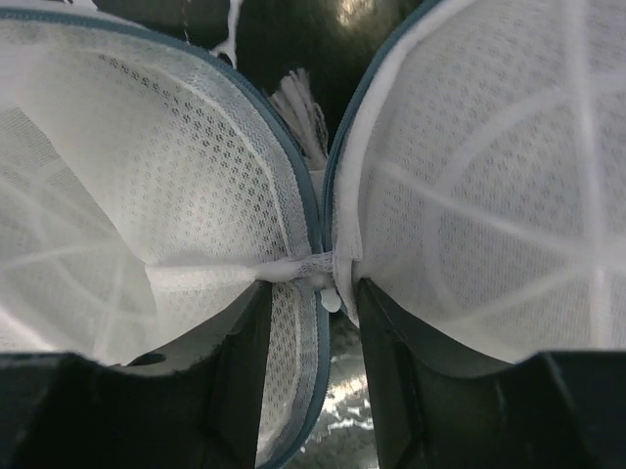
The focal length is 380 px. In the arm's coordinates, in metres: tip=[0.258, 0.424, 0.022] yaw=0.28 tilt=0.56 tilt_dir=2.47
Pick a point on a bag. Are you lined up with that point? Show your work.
Bag: at (159, 190)
Going straight down, the gripper lands at: (312, 288)
Offset right in the picture ~ -0.056 m
Offset up in the picture ~ 0.038 m
Picture right, in the arm's axes = (cos(yaw), sin(yaw)) = (cos(0.28), sin(0.28)) = (0.961, 0.276)
Picture up, in the arm's axes = (-sin(yaw), cos(yaw)) = (-0.276, 0.961)
Move = offset right * picture right + offset up * picture up = -0.056 * (0.961, 0.276) + 0.038 * (-0.276, 0.961) = (-0.064, 0.021) m
Target = tip + move = (0.258, 0.424) + (-0.064, 0.021) = (0.194, 0.445) m
Distance to move = sqrt((-0.064)**2 + 0.021**2) = 0.067 m
Lined up (within 0.02 m)? 0.067 >= 0.02, so no
